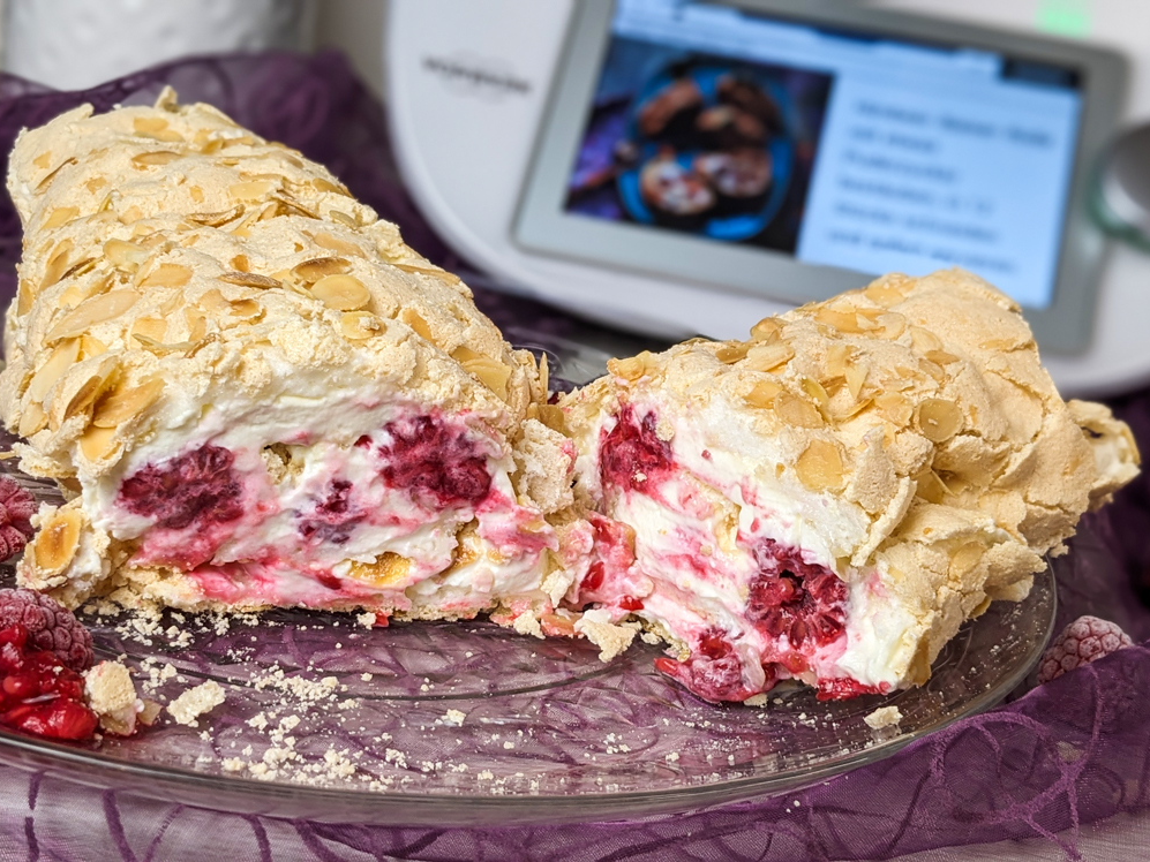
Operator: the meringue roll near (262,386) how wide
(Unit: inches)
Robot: 3.4 inches
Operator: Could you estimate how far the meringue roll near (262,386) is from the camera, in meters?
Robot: 0.334 meters
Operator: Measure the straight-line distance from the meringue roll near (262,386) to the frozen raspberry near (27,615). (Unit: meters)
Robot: 0.053 meters
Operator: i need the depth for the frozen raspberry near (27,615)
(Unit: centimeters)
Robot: 31.8 centimeters
